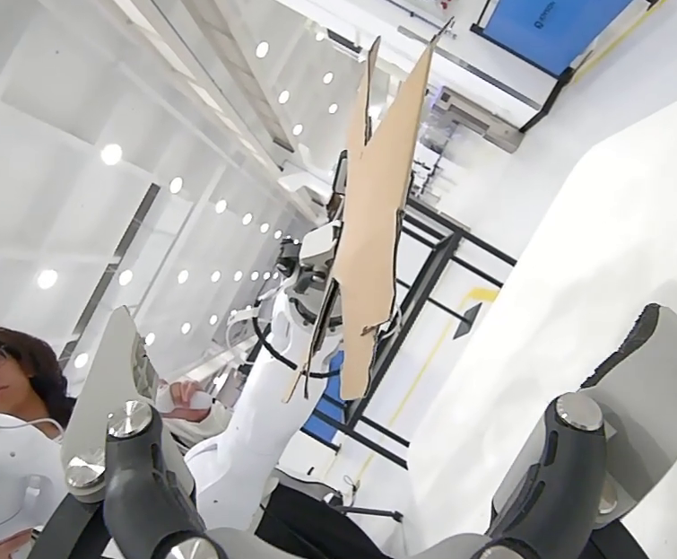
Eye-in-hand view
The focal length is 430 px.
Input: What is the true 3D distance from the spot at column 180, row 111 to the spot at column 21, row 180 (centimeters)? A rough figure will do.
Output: Approx. 164 cm
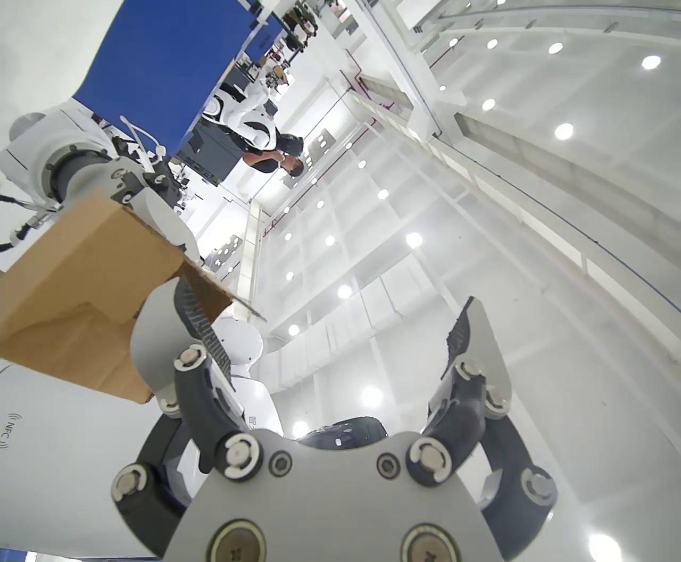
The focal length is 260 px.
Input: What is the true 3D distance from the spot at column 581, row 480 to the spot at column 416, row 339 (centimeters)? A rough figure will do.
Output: Approx. 274 cm
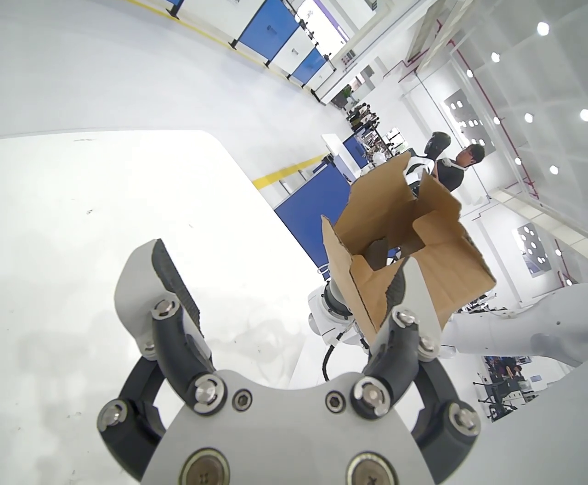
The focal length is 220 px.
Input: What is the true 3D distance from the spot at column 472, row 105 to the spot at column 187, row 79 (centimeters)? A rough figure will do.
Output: Approx. 739 cm
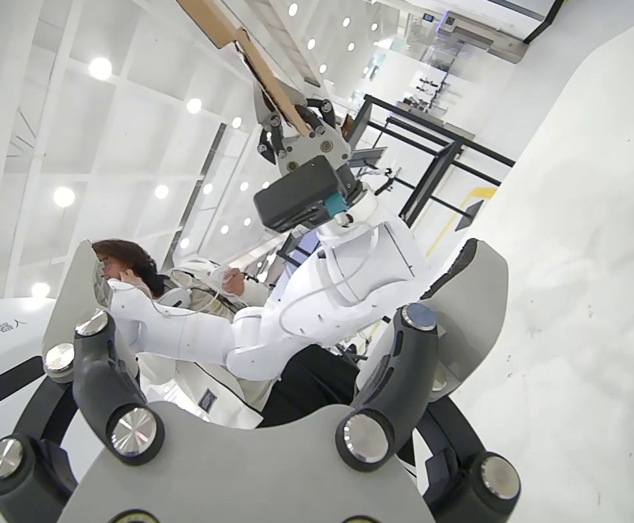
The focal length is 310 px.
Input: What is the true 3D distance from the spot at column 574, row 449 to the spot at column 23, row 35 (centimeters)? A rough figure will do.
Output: Approx. 343 cm
